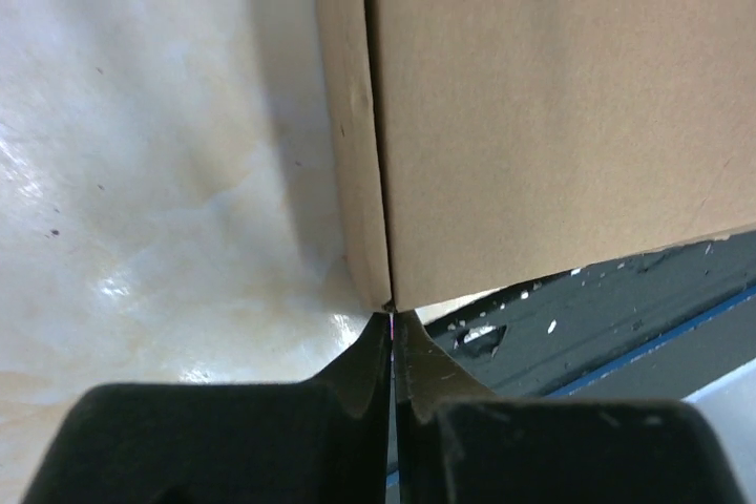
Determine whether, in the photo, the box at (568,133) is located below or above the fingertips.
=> In the photo, the box at (568,133) is above the fingertips.
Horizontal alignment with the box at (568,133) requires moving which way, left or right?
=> For the box at (568,133), it's right.
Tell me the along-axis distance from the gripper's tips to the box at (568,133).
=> 2.1 centimetres along the approach axis.
